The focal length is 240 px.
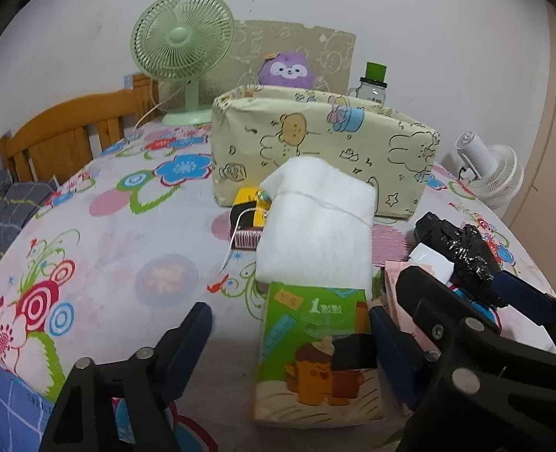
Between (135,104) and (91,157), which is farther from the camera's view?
(91,157)

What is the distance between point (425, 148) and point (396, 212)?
7.0cm

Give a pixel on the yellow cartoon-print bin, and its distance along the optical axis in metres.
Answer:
(323, 150), 0.174 metres

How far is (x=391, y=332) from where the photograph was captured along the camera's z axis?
78mm

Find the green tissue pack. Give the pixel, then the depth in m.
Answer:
(320, 353), 0.088 m

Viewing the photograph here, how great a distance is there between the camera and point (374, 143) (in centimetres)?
16.9

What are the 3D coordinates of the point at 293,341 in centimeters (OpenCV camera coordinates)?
(0.6, 4.9, 9.3)

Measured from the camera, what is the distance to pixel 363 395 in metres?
0.073

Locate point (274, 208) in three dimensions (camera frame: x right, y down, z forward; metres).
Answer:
(-0.002, -0.010, 0.136)

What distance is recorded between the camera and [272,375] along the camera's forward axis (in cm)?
8.2

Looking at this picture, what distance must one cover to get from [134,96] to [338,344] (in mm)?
750

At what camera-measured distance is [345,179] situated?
0.524ft

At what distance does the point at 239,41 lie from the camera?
50.4 cm

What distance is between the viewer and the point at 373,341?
0.298 ft

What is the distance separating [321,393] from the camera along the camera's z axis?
0.246 feet

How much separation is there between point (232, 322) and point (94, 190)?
25.8cm

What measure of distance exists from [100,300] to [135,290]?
0.030 metres

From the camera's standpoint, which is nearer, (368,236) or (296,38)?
(368,236)

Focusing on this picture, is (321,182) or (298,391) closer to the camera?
(298,391)
